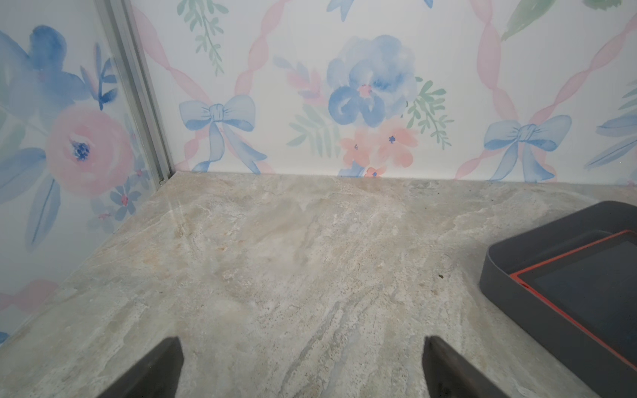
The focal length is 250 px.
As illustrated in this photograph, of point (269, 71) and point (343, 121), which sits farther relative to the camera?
point (343, 121)

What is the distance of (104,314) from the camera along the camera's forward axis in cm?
22.3

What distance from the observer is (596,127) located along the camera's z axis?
0.482 metres

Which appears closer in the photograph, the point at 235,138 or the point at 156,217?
the point at 156,217

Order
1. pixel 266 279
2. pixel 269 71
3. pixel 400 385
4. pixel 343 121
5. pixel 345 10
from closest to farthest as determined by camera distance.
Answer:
pixel 400 385
pixel 266 279
pixel 345 10
pixel 269 71
pixel 343 121

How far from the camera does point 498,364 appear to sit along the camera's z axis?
211 millimetres

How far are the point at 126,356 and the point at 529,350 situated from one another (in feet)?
1.111

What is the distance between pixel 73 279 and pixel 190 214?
144 millimetres

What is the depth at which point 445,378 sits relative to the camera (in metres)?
0.081

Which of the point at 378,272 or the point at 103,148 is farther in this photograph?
the point at 103,148

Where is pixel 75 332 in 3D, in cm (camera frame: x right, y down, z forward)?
(-21.8, 11.2, 20.8)

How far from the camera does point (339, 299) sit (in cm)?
25.3

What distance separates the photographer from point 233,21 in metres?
0.395

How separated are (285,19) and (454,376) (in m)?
0.457

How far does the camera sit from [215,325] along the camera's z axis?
222mm

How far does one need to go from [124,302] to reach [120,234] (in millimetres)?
119

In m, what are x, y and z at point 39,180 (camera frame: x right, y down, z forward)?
(-0.330, -0.021, 0.275)

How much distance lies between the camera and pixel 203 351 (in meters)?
0.202

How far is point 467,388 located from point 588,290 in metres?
0.311

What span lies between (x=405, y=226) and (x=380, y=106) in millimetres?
216

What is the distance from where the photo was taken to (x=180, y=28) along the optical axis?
0.398 meters

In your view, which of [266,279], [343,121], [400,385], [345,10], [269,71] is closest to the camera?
[400,385]

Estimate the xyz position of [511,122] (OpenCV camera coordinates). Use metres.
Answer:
(0.345, -0.128, 0.477)
